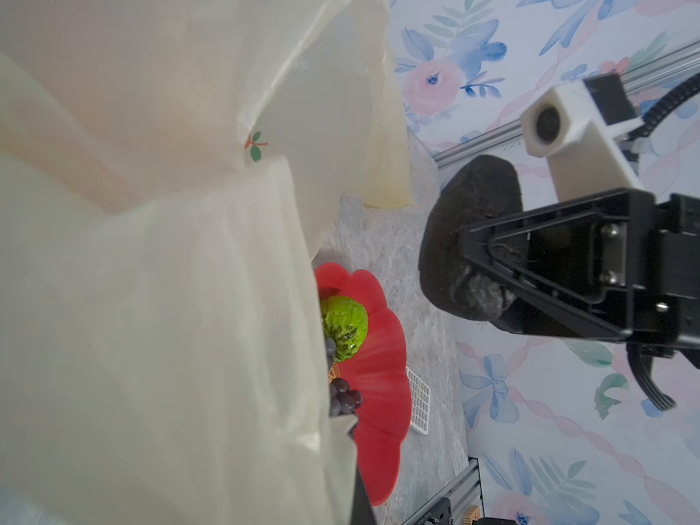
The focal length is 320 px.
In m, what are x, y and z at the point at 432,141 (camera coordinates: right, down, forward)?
(0.218, -0.300, 0.882)

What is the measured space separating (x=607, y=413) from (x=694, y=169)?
0.46 m

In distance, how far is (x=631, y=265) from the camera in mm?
148

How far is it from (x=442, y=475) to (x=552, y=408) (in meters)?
0.29

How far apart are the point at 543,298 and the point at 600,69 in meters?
0.80

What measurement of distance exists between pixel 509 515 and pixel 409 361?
446 millimetres

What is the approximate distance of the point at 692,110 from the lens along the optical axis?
0.66 meters

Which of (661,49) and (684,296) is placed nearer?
(684,296)

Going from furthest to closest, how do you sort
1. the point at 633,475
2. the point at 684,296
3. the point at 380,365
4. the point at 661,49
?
the point at 661,49
the point at 633,475
the point at 380,365
the point at 684,296

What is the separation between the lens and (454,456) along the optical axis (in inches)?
25.53

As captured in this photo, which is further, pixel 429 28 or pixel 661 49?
pixel 661 49

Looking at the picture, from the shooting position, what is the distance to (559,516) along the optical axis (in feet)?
2.10

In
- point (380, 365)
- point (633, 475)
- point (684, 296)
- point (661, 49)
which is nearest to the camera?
point (684, 296)

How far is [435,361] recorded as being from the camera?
661mm

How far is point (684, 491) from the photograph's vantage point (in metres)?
0.55

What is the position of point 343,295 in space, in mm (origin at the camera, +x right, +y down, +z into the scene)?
(-9, 38, 380)

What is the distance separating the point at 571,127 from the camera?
0.619 feet

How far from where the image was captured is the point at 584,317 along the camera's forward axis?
0.490 feet

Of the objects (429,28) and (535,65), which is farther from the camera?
(535,65)

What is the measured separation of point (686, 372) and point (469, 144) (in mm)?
631

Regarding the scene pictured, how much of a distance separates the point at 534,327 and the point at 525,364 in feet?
2.06

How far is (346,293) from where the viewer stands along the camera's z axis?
38.8cm

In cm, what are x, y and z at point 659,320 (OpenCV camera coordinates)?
(13.8, 2.5, 14.7)
